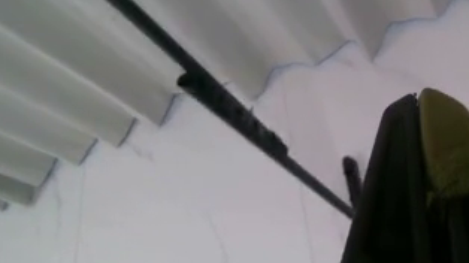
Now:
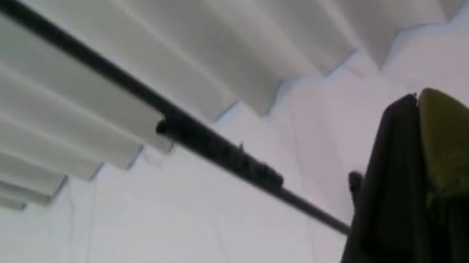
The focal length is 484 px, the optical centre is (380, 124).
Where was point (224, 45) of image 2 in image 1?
[222, 34]
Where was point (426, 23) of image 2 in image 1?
[417, 17]
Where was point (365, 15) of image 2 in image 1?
[359, 7]
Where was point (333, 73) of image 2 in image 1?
[325, 62]
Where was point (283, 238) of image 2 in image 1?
[278, 223]
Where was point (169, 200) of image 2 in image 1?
[161, 191]
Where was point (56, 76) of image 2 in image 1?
[53, 62]
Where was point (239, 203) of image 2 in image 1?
[233, 191]
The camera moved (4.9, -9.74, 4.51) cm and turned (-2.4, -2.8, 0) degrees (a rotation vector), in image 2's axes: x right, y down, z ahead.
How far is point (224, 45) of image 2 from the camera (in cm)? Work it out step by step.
Same point in image 1: (222, 34)
Lens distortion: small
With the camera's turn undone = (222, 34) rotated by (2.4, 2.8, 0) degrees = (247, 14)
Disparity in y = 14 - 45 = -31 px
Pixels from centre = 14 - 124 = -110 px
Depth = (focal length * move down - pixels from centre * move ahead) / disparity = (484 * (-9.74) - (-110) * 4.51) / (-31) = (-4714.16 - (-496.1)) / (-31) = -4218.06 / (-31) = 136.1 cm
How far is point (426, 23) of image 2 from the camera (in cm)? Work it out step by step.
Same point in image 1: (417, 17)
Lens distortion: small
With the camera's turn undone = (417, 17) rotated by (2.4, 2.8, 0) degrees = (441, -5)
Disparity in y = -5 - 23 = -28 px
Pixels from centre = -5 - 124 = -129 px
Depth = (focal length * move down - pixels from centre * move ahead) / disparity = (484 * (-9.74) - (-129) * 4.51) / (-28) = (-4714.16 - (-581.79)) / (-28) = -4132.37 / (-28) = 147.6 cm
